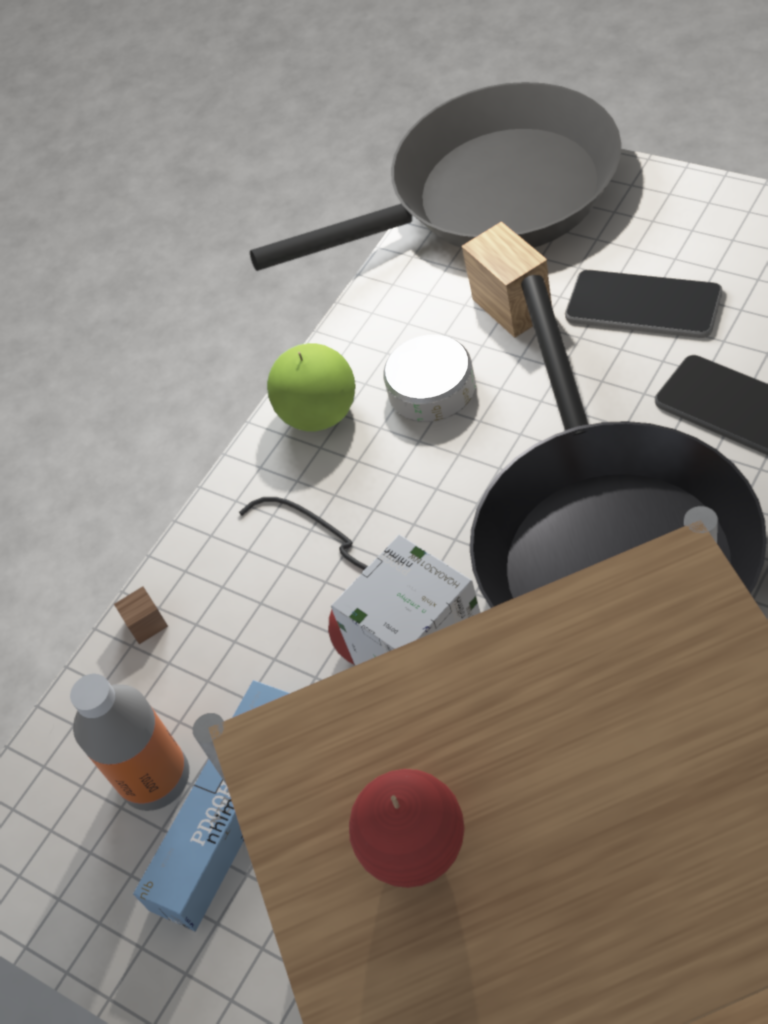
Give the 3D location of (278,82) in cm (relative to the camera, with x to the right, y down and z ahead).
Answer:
(-23.2, -94.3, 296.4)

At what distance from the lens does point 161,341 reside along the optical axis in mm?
2559

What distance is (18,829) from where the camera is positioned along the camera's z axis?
1102 mm

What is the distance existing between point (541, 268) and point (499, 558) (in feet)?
0.975

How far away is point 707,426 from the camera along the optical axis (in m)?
1.200

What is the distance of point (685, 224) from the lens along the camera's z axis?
135.9cm

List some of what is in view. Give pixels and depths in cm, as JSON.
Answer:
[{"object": "pan", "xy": [487, 170], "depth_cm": 145.6}, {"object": "bottle", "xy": [128, 743], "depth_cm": 100.8}]

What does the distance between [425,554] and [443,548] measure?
23.3 cm

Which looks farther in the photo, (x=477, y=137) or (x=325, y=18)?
(x=325, y=18)

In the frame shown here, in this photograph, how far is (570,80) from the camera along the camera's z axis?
2780 mm

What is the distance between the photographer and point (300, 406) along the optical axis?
123.8 centimetres

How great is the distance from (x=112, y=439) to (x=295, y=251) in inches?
45.71

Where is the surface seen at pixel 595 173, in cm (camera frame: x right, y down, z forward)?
(22.3, -35.6, 142.1)

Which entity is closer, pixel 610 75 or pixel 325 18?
pixel 610 75

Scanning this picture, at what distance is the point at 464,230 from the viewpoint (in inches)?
55.45

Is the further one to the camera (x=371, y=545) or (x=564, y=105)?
(x=564, y=105)

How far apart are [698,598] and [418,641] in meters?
0.165

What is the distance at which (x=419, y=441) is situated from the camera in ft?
4.134
